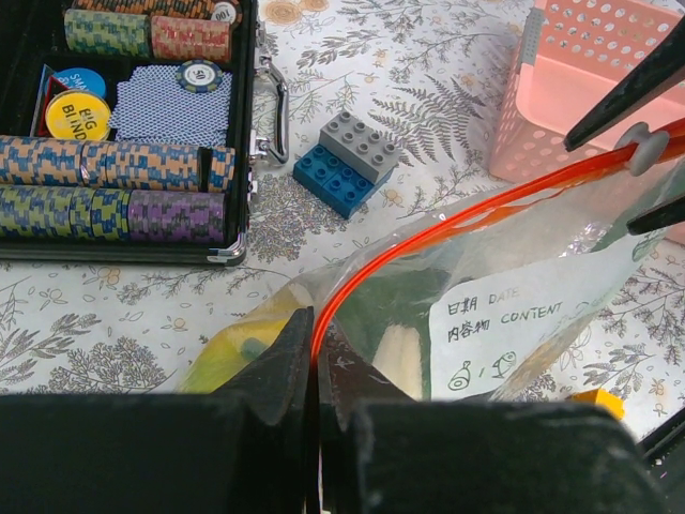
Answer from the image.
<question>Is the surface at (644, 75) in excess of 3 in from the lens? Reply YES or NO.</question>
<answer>YES.</answer>
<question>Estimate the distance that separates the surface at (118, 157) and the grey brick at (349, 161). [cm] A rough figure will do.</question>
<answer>18</answer>
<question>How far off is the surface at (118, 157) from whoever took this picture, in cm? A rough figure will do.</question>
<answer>33</answer>
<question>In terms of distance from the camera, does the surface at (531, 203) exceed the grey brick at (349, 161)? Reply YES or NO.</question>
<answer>NO.</answer>
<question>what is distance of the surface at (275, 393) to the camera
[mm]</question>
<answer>79</answer>
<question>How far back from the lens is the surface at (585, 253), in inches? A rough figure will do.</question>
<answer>7</answer>
